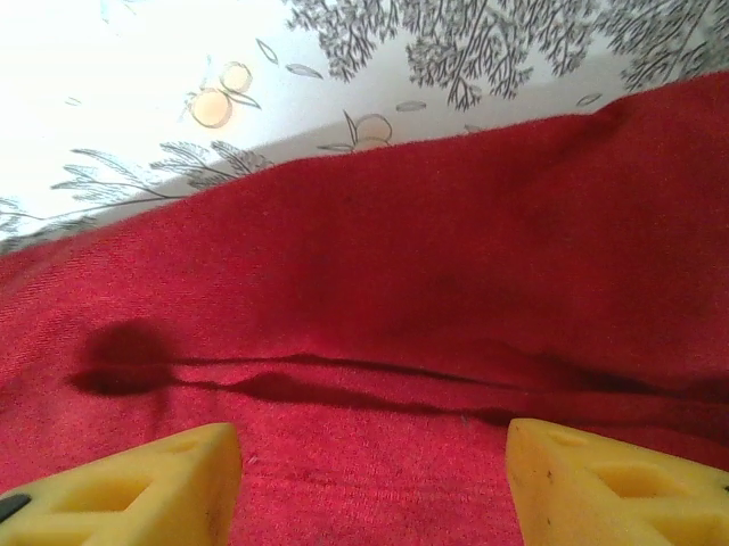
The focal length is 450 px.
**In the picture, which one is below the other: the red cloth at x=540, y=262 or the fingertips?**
the fingertips

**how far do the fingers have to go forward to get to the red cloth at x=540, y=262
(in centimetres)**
2.8 centimetres

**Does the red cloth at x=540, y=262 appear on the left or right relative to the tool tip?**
right

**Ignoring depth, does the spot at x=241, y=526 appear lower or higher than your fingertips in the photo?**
lower

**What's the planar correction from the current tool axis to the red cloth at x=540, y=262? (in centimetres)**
4.1 centimetres to the right; 2.9 centimetres up

